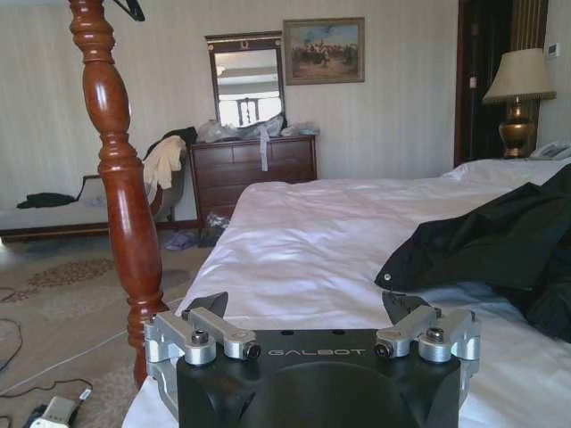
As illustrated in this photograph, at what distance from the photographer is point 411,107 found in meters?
3.739

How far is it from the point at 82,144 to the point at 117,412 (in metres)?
3.240

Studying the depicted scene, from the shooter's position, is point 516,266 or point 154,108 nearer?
point 516,266

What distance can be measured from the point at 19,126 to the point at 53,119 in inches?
13.83

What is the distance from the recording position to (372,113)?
373.1 cm

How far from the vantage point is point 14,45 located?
11.219ft

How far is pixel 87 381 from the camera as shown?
1353 mm

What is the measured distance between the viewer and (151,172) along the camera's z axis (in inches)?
116.91

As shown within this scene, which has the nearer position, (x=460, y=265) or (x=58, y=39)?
(x=460, y=265)

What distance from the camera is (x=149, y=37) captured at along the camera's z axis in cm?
346.4

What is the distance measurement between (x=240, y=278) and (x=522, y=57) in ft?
8.765

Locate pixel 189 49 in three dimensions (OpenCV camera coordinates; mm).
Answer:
(-969, -1688, 3506)

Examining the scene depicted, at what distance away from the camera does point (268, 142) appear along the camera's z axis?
323.0cm

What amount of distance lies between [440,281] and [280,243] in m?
0.378

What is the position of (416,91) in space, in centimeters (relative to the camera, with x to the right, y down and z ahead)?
(137.3, -133.9, 370.5)

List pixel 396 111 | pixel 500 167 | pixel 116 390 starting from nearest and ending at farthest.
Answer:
pixel 116 390
pixel 500 167
pixel 396 111

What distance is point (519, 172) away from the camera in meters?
1.391

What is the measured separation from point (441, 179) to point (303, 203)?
941mm

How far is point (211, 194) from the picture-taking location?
332.6cm

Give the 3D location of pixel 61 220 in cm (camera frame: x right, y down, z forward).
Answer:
(-195.7, 2.5, 303.5)

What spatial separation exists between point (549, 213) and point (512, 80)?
2434 millimetres

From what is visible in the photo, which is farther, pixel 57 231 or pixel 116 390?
pixel 57 231

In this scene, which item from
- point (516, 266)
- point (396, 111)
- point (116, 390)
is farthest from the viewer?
point (396, 111)
